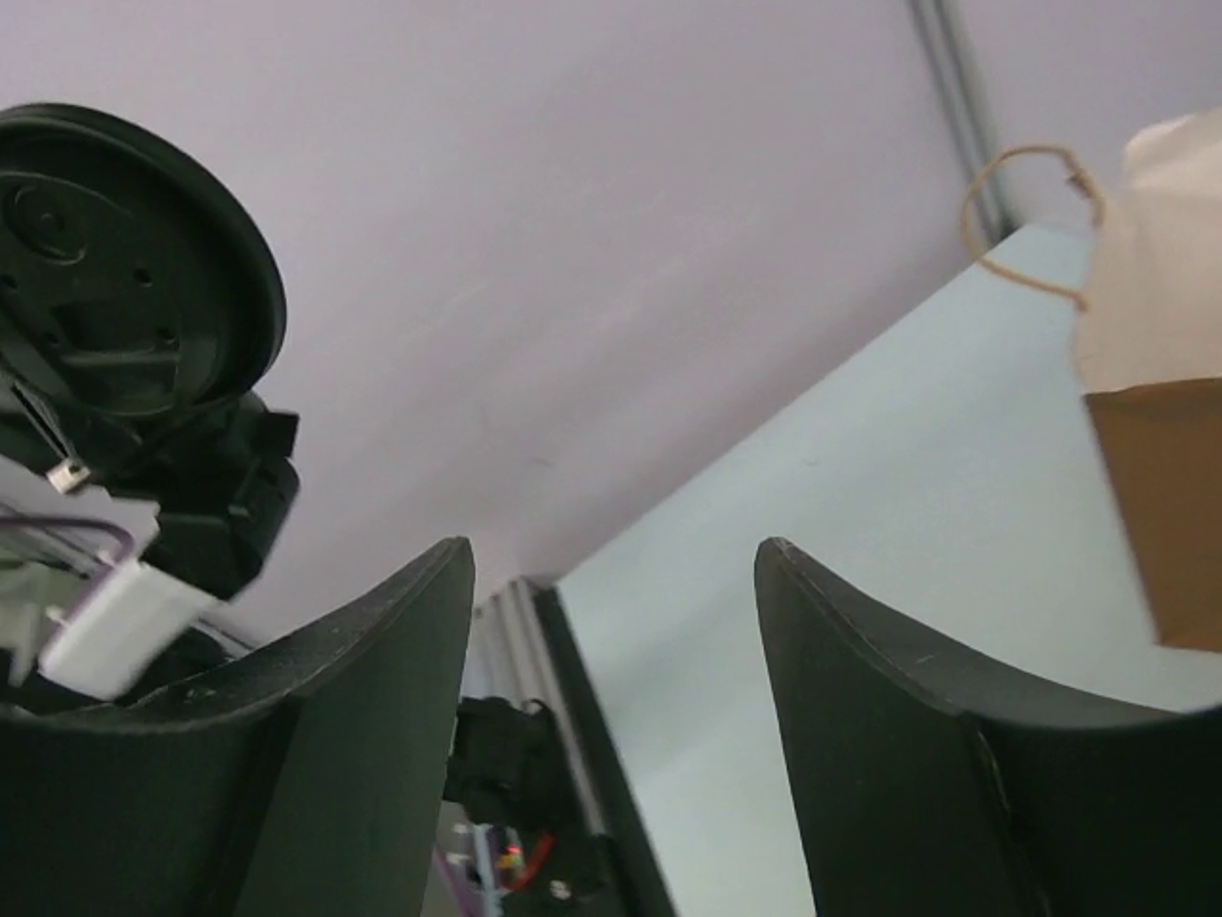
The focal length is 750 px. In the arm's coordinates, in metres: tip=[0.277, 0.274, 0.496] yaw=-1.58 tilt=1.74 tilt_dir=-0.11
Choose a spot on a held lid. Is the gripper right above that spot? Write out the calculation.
Held lid: pixel (121, 268)
Where the gripper would land: below the image
Error right in the image ≈ -0.121 m
Error up in the image ≈ 0.101 m
Image right, in the arm's axes = (cos(yaw), sin(yaw)) = (cos(-1.58), sin(-1.58)) = (-0.009, -1.000)
Image up, in the arm's axes = (-sin(yaw), cos(yaw)) = (1.000, -0.009)
Move = error right × image right + error up × image up = -0.121 × (-0.009, -1.000) + 0.101 × (1.000, -0.009) = (0.102, 0.120) m
New position = tip + move = (0.277, 0.274) + (0.102, 0.120) = (0.379, 0.394) m
Distance to move = √(0.102² + 0.120²) = 0.157 m
Lined up (within 0.02 m)? 0.157 ≥ 0.02, so no
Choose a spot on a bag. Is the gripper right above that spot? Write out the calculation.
Bag: pixel (1159, 402)
Where the gripper would land: below the image
Error right in the image ≈ 0.178 m
Error up in the image ≈ 0.192 m
Image right, in the arm's axes = (cos(yaw), sin(yaw)) = (cos(-1.58), sin(-1.58)) = (-0.009, -1.000)
Image up, in the arm's axes = (-sin(yaw), cos(yaw)) = (1.000, -0.009)
Move = error right × image right + error up × image up = 0.178 × (-0.009, -1.000) + 0.192 × (1.000, -0.009) = (0.190, -0.180) m
New position = tip + move = (0.277, 0.274) + (0.190, -0.180) = (0.467, 0.094) m
Distance to move = √(0.190² + (-0.180)²) = 0.262 m
Lined up (within 0.02 m)? 0.262 ≥ 0.02, so no
